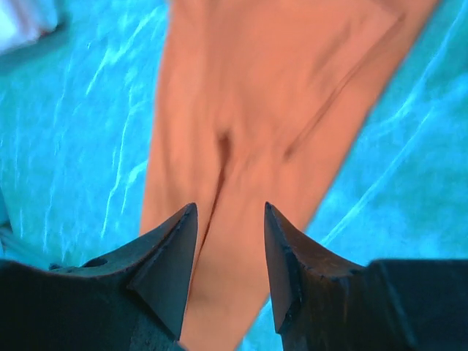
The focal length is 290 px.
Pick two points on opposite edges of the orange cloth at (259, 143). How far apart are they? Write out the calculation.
Actual size ≈ 22.4 cm
Endpoints: (158, 86), (329, 184)
Size in the image = √((329 − 158)² + (184 − 86)²) = 197 px
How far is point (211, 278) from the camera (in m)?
0.403
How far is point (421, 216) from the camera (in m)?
0.257
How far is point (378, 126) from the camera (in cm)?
24.9
